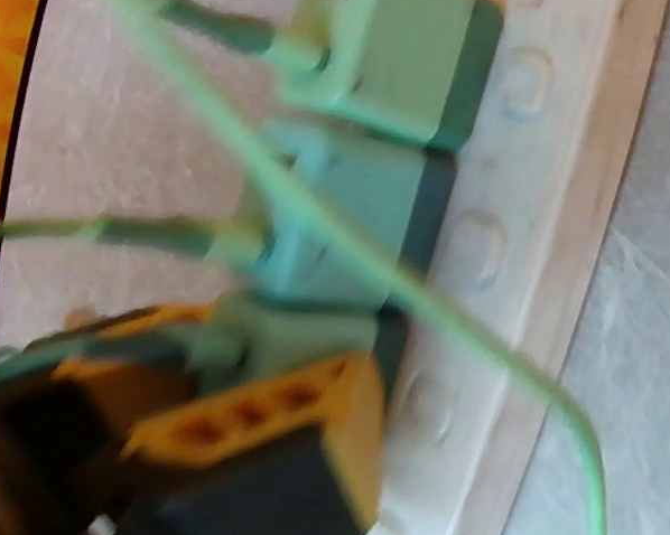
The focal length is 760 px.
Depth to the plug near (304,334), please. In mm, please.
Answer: 171 mm, roughly.
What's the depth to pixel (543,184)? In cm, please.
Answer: 16.7 cm or so.
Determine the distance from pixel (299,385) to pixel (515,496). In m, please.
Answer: Estimated: 0.078 m.
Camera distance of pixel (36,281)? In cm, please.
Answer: That's 48.1 cm.
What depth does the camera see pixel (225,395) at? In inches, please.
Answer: The camera is 6.3 in from pixel (225,395).
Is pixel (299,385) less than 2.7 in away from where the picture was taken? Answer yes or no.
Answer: no
